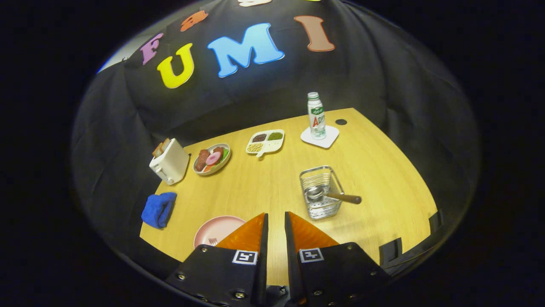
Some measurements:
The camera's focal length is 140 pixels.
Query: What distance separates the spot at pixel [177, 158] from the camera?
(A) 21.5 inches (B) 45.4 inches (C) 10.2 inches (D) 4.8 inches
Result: (A) 21.5 inches
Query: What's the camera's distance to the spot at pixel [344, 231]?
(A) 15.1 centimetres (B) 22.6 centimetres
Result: (B) 22.6 centimetres
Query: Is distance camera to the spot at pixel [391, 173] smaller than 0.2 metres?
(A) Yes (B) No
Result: (B) No
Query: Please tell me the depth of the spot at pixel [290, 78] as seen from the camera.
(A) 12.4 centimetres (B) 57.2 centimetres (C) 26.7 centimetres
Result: (B) 57.2 centimetres
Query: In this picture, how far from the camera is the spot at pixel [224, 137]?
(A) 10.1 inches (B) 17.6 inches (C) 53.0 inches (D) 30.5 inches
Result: (D) 30.5 inches
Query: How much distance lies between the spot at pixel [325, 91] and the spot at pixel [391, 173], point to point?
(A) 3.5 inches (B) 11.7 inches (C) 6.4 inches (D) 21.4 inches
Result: (D) 21.4 inches
